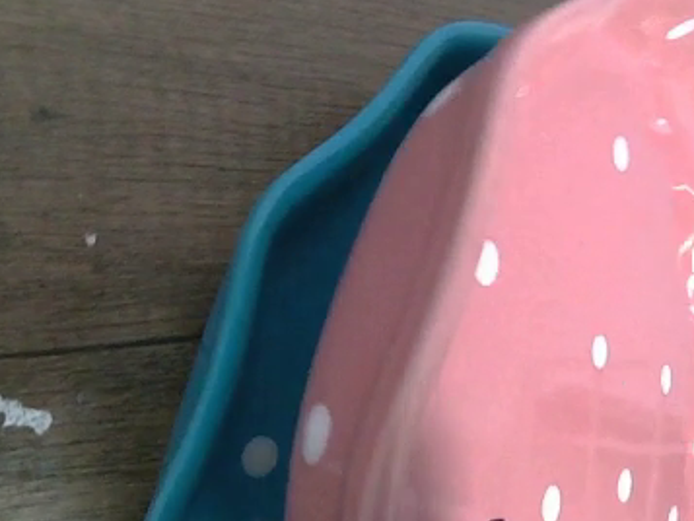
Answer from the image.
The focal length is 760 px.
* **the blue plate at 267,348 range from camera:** 0.142 meters
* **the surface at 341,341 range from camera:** 0.103 meters
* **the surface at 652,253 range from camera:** 0.181 meters
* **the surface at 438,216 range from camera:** 0.107 meters
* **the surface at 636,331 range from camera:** 0.178 meters
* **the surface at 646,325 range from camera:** 0.181 meters
